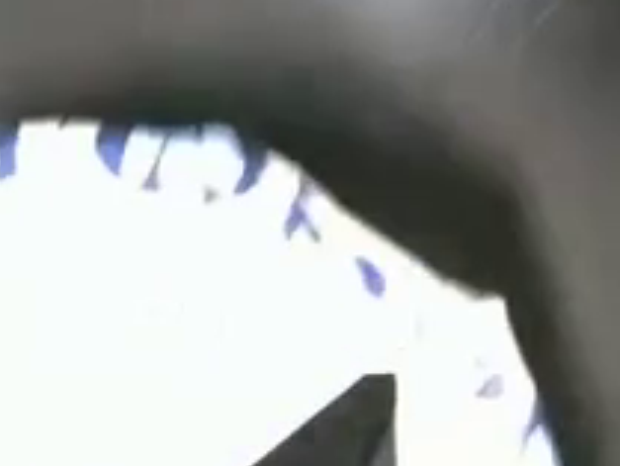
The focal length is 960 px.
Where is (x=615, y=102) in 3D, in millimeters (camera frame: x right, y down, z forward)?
(59, -25, 183)

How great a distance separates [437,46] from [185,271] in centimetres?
6.5

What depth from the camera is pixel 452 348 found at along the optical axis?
0.551 feet

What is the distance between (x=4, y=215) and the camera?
0.577 ft

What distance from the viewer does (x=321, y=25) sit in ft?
0.631

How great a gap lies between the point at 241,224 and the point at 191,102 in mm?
46

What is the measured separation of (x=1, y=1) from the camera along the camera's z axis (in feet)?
0.680

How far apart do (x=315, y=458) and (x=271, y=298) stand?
9.0 centimetres

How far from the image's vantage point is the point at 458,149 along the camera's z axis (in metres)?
0.193

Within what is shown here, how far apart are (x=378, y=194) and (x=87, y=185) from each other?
5.9cm

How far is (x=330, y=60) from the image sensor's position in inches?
7.64

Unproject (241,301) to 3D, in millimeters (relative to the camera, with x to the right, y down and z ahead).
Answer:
(-11, 12, 173)

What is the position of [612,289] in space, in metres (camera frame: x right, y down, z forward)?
(0.063, 0.012, 0.194)

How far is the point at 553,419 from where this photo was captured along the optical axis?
20.5 cm

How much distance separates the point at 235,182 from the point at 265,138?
41 mm

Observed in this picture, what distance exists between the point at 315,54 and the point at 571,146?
5.4cm

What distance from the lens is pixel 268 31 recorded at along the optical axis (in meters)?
0.196

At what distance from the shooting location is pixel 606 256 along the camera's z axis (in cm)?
19.2
